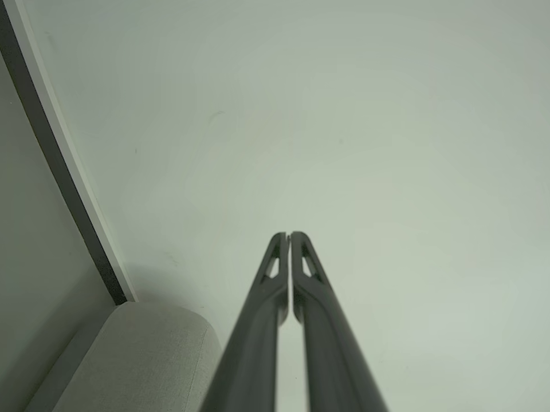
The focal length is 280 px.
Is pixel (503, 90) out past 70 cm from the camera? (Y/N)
N
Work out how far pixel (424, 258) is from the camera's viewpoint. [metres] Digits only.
0.703
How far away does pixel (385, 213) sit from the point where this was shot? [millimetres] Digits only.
641
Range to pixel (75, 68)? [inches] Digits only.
19.9
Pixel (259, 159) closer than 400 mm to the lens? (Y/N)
N
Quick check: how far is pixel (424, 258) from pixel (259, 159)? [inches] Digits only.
19.4
